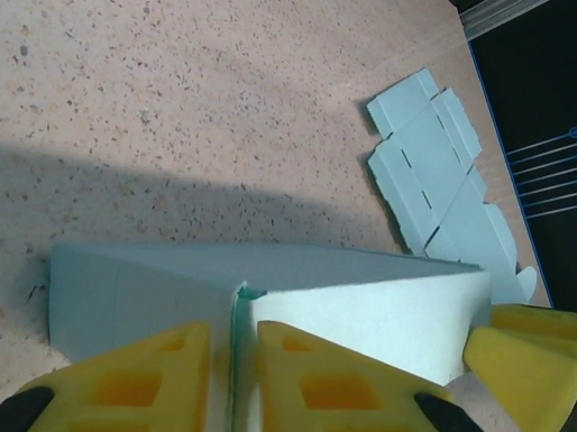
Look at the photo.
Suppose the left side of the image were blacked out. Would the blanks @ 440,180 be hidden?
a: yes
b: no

b

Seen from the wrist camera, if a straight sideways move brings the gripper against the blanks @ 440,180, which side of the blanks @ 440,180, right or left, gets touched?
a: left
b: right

a

